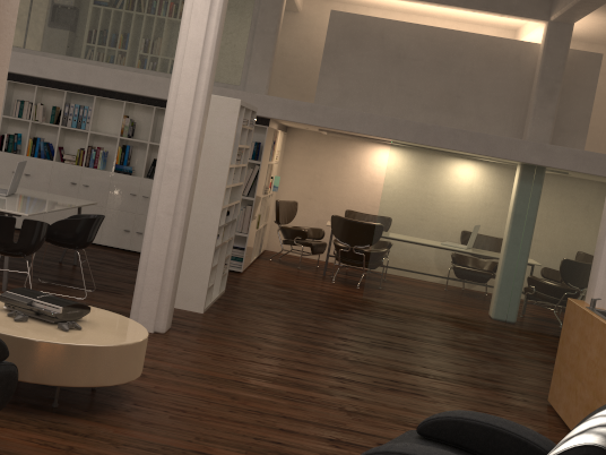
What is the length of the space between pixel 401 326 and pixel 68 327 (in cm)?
764

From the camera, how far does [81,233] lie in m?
11.9

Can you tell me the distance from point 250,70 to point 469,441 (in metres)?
11.5

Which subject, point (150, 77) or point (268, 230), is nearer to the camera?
point (150, 77)

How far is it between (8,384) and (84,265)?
27.4ft

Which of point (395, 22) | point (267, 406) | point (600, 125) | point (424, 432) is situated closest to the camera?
point (424, 432)

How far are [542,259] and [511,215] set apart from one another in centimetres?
86

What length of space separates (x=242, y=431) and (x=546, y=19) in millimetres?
11056

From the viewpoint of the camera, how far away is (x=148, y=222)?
425 inches

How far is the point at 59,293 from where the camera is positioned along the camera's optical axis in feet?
39.4

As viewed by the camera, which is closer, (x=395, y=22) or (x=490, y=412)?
(x=490, y=412)

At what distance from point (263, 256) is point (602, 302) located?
33.1 feet

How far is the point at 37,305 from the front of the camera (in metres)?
7.74

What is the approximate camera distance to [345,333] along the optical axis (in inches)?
514

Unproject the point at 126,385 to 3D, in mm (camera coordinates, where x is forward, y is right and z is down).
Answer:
(8514, -1509, 1344)

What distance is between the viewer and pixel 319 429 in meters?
8.34

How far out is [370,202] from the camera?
68.7 feet

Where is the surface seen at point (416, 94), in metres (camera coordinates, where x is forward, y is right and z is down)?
(17.38, 1.95, -2.29)

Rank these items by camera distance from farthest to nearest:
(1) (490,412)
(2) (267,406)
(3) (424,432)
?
(1) (490,412), (2) (267,406), (3) (424,432)

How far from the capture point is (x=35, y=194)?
548 inches

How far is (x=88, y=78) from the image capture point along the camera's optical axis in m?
16.2

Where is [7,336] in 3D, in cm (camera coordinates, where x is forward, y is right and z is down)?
(710, -212, 78)

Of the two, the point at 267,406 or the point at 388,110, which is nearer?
the point at 267,406
